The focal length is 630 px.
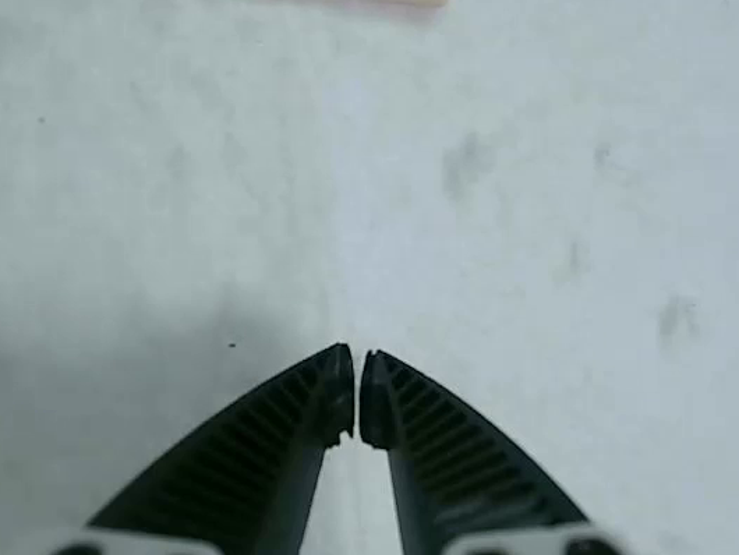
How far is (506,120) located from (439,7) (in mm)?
40

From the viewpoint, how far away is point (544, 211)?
0.198 meters

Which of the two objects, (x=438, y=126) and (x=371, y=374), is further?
(x=438, y=126)

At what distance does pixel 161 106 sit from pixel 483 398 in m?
0.119

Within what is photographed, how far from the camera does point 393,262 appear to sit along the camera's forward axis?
0.177 meters

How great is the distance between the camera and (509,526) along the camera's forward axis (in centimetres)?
8.4

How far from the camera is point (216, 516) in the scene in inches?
3.42

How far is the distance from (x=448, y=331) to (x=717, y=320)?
0.345 feet

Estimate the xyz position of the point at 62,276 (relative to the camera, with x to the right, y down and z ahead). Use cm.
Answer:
(-7.1, 0.0, 14.8)

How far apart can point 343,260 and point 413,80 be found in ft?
0.195

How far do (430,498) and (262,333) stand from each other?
0.270 feet

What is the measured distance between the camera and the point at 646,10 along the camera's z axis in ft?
0.720

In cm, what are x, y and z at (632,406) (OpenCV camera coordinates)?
(8.4, 4.1, 20.2)

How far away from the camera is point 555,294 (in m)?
0.196

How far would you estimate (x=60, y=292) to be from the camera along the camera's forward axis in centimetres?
14.8

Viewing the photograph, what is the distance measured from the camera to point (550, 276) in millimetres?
196

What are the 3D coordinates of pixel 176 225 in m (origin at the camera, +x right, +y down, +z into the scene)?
(-0.048, -0.013, 0.158)

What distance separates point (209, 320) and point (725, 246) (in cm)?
18.1

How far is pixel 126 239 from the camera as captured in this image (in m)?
0.154

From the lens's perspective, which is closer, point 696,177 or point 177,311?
point 177,311
